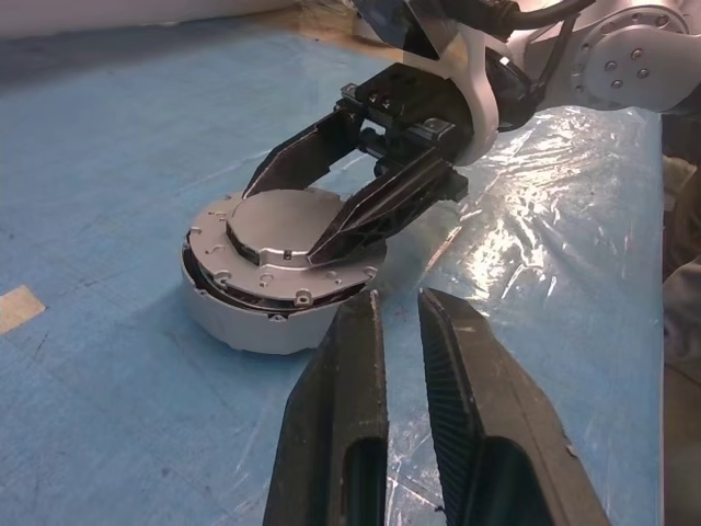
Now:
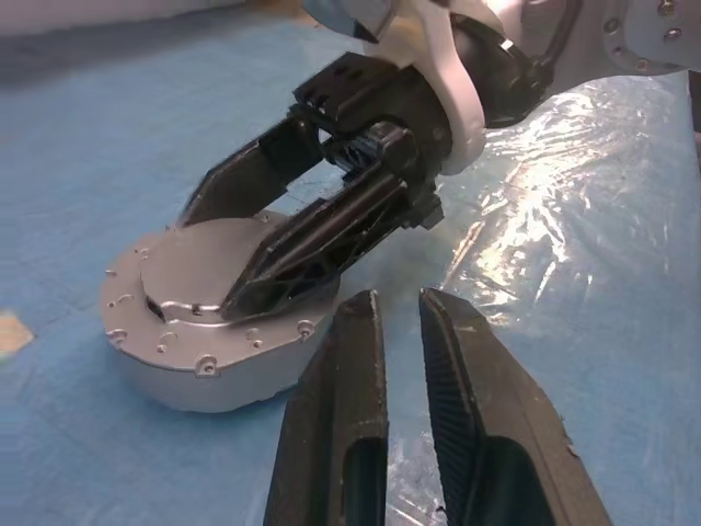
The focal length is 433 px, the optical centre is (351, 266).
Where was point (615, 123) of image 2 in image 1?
[589, 144]
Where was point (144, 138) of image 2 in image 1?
[148, 137]
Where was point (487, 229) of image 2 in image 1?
[464, 233]
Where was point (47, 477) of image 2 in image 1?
[58, 427]
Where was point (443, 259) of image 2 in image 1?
[422, 256]
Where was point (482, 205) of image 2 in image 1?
[461, 211]
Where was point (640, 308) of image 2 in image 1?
[596, 307]
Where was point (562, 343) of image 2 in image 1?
[524, 334]
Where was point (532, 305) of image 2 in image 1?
[500, 300]
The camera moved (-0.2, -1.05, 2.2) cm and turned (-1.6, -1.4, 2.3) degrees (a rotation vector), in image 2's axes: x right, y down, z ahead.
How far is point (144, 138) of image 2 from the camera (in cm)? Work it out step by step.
Same point in image 1: (148, 137)
Lens distortion: small
Without the rotation = (148, 137) rotated by (1.6, 1.4, -2.3) degrees = (154, 133)
Disparity in x = 154 - 144 = 10 px
Pixels from centre = 154 - 351 = -197 px
Depth = (focal length * move right - pixels from centre * move ahead) / disparity = (433 * (-0.2) - (-197) * 2.2) / 10 = (-86.6 - (-433.4)) / 10 = 346.8 / 10 = 34.7 cm
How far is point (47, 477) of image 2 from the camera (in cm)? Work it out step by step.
Same point in image 1: (58, 427)
Lens distortion: small
Without the rotation = (58, 427) rotated by (1.6, 1.4, -2.3) degrees = (82, 422)
Disparity in y = 422 - 477 = -55 px
Pixels from centre = 422 - 266 = 156 px
Depth = (focal length * move down - pixels from centre * move ahead) / disparity = (433 * (-1.05) - 156 * 2.2) / (-55) = (-454.65 - 343.2) / (-55) = -797.85 / (-55) = 14.5 cm
